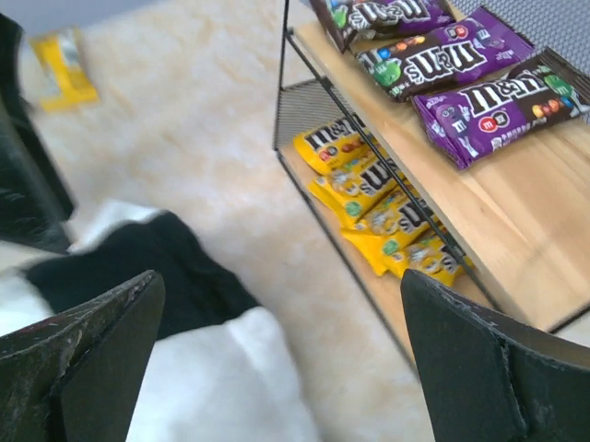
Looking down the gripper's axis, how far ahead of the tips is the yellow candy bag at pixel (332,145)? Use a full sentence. The approach depth from the fingertips to the yellow candy bag at pixel (332,145) is about 26.8 cm.
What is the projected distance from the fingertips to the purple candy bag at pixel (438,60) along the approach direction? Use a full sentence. Along where the gripper points, the separation between its tips and the purple candy bag at pixel (438,60) is 19.1 cm.
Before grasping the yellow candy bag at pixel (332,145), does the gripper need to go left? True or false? false
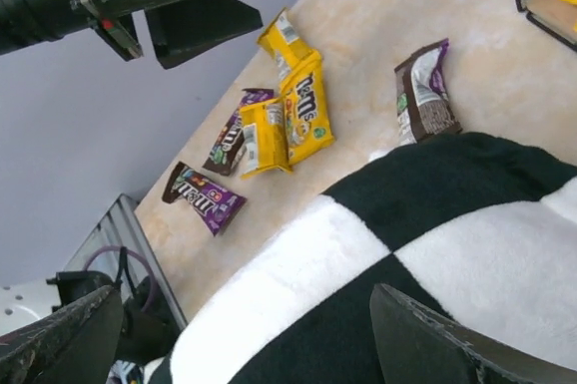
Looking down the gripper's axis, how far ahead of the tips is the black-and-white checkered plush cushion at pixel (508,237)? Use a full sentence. The approach depth from the fingertips to the black-and-white checkered plush cushion is about 5.6 cm.
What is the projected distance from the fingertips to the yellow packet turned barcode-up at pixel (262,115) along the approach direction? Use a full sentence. Along where the gripper points, the separation between its tips and the yellow packet turned barcode-up at pixel (262,115) is 38.9 cm.
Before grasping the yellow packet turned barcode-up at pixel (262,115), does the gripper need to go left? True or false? false
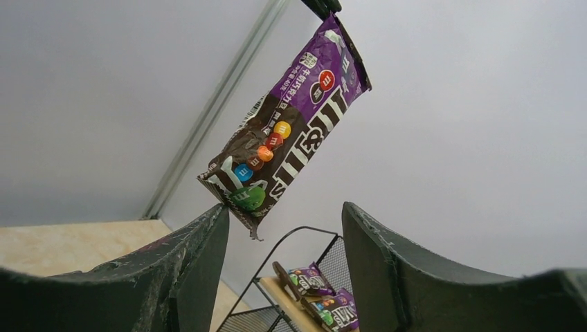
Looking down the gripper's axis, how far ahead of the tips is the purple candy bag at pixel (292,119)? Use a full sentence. The approach depth from the fingertips to the purple candy bag at pixel (292,119) is about 3.0 cm.
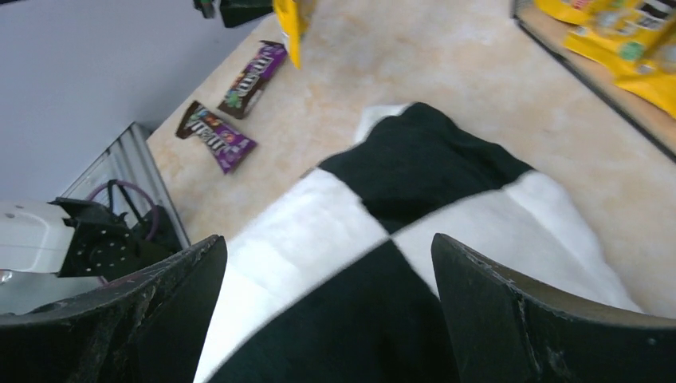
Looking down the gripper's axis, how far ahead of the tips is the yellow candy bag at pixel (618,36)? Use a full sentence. The approach depth from the fingertips to the yellow candy bag at pixel (618,36) is about 21.4 cm.
